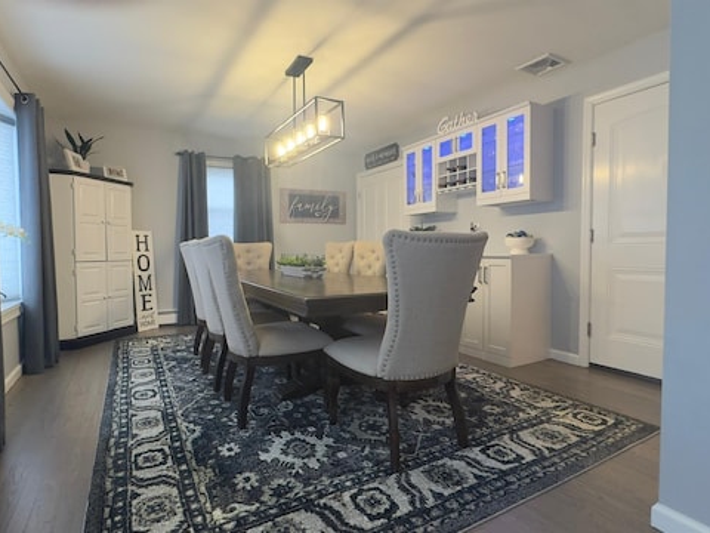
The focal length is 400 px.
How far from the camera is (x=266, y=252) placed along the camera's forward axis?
433cm

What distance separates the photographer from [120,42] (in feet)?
8.75

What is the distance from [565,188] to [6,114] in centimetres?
449

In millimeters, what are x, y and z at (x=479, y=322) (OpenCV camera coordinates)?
(1073, 480, 3572)

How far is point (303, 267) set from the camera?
120 inches

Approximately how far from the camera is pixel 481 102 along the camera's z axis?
13.1 ft

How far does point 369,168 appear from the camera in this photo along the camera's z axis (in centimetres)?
578

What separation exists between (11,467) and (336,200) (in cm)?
478

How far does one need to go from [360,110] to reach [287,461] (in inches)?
140

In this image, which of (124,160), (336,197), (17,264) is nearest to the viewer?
(17,264)

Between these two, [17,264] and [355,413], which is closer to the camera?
[355,413]

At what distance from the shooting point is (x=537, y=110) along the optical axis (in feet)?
11.2

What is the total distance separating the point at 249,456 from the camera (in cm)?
180

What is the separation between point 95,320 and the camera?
3809 mm

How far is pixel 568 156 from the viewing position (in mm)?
3434

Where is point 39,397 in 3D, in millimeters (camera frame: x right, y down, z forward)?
(-2048, 846, 2462)

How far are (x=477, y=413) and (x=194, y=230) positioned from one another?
387cm

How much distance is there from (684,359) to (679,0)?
1.16 meters

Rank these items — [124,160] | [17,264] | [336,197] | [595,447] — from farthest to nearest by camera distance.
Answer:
[336,197] > [124,160] > [17,264] > [595,447]

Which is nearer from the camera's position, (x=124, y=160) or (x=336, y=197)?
(x=124, y=160)

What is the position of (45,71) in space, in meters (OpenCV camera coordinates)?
(-2.49, -1.56, 3.05)

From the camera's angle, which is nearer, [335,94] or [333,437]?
[333,437]

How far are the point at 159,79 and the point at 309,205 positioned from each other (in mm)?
2707
